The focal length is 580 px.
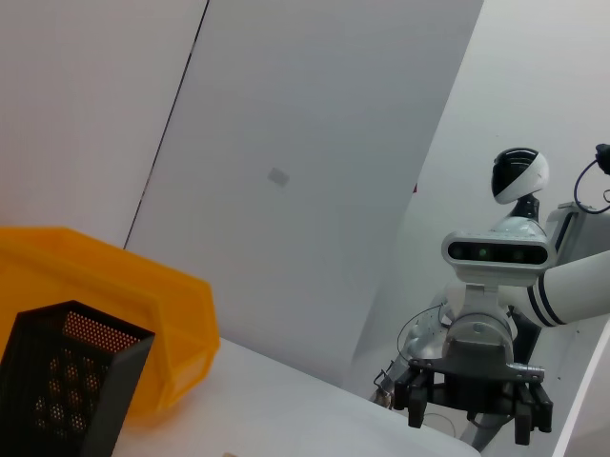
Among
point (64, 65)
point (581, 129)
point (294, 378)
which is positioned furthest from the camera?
point (581, 129)

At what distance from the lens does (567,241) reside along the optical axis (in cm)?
195.6

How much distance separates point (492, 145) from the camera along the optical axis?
7.720ft

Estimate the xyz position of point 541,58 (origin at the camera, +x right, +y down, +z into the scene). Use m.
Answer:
(0.959, -0.683, 2.314)

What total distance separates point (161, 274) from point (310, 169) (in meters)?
0.34

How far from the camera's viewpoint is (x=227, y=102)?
91.0 cm

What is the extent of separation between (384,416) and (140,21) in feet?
1.99

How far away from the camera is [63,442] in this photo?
0.38 meters

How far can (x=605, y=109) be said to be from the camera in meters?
2.30

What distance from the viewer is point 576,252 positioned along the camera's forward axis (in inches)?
75.81

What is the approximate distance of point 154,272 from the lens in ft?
2.08

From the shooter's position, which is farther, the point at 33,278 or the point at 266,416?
the point at 266,416

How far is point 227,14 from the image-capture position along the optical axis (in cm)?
90.4

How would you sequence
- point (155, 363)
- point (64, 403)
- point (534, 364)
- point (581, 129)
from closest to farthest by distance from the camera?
point (64, 403) → point (155, 363) → point (534, 364) → point (581, 129)

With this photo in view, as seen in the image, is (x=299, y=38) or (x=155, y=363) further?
(x=299, y=38)

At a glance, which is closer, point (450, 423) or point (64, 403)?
point (64, 403)

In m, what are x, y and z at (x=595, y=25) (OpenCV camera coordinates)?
(1.157, -0.806, 2.285)

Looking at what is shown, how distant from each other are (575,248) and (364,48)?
136.4cm

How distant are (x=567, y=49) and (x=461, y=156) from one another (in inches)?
22.57

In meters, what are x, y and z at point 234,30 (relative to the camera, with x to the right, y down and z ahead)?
(-0.098, -0.311, 0.904)

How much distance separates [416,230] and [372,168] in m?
1.56

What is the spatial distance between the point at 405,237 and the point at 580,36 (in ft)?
3.40

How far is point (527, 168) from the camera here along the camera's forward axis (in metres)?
2.02
